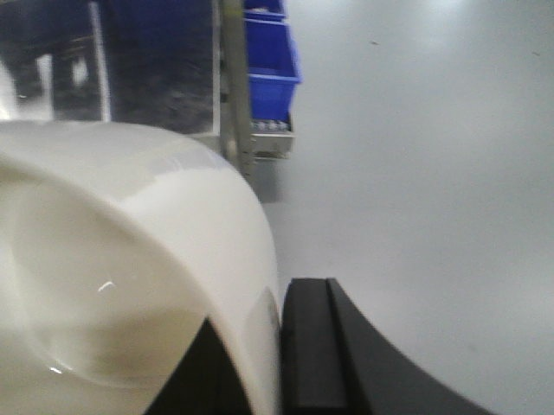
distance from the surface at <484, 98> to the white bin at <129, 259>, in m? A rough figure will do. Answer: 1.67
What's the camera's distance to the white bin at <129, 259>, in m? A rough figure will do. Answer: 0.15
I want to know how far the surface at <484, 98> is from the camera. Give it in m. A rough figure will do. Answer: 1.57
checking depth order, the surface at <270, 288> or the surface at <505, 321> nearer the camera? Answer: surface at <270, 288>
